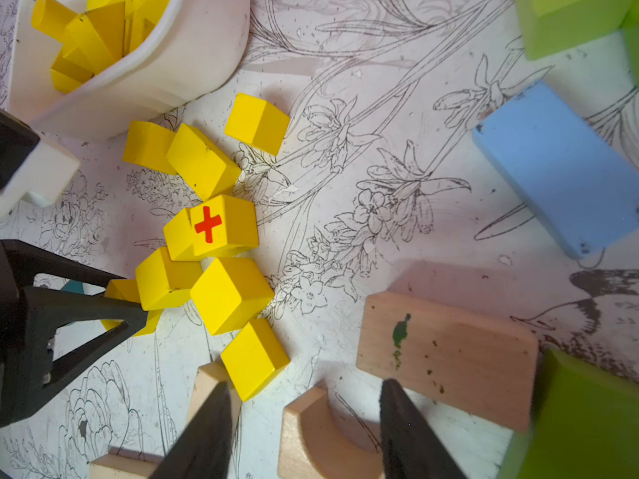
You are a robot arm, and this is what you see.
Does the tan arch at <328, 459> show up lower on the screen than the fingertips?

Yes.

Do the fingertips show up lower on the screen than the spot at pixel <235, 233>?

Yes.

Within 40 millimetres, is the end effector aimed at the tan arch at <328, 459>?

No

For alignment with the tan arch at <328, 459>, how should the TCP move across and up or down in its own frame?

Right: 1.1 centimetres; down: 6.6 centimetres.

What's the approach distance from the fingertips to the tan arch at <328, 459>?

1.9 centimetres.

